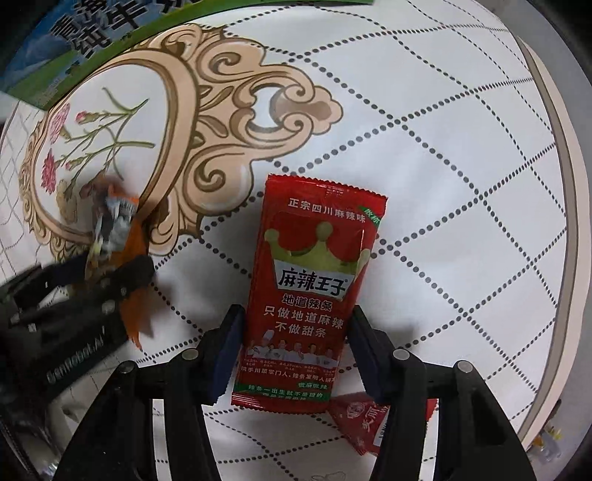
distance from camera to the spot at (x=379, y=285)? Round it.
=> 4 inches
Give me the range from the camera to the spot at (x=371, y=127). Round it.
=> 4 inches
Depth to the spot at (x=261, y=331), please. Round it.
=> 4 inches
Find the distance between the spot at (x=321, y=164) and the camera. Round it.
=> 4 inches
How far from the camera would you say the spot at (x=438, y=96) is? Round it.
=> 4 inches
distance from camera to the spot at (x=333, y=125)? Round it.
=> 4 inches
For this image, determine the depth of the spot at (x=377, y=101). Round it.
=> 4 inches
